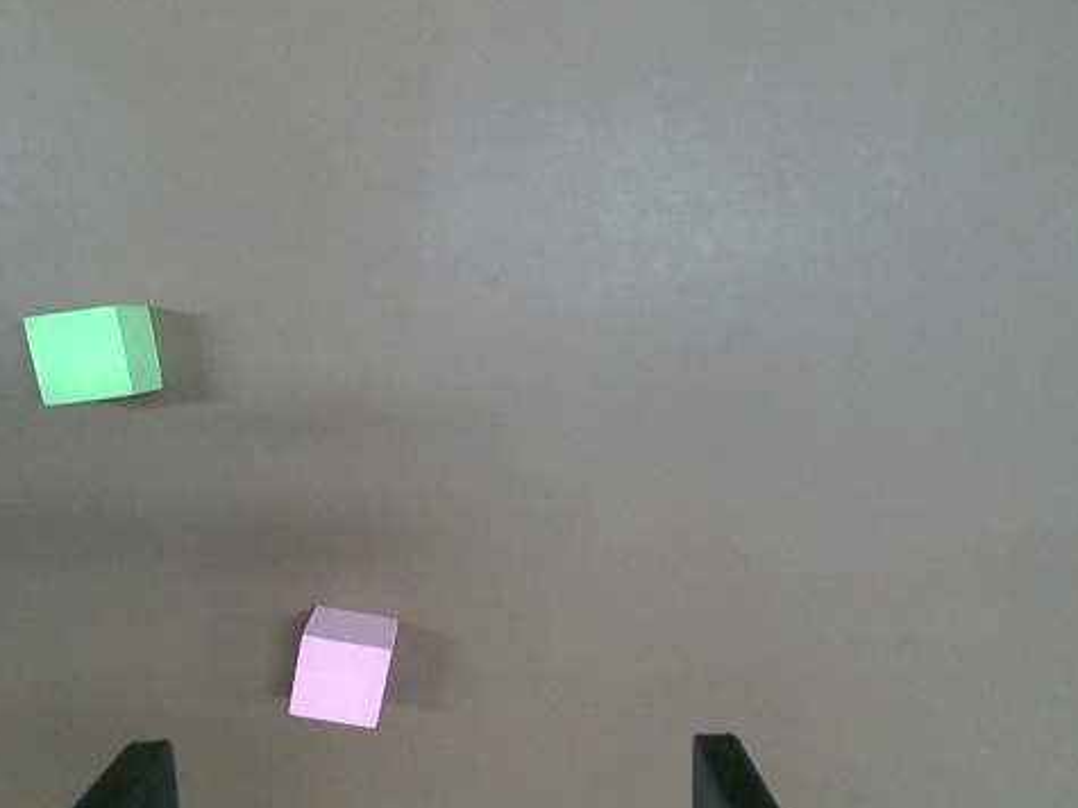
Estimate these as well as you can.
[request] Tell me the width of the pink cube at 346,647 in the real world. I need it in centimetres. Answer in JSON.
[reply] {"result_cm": 6.2}
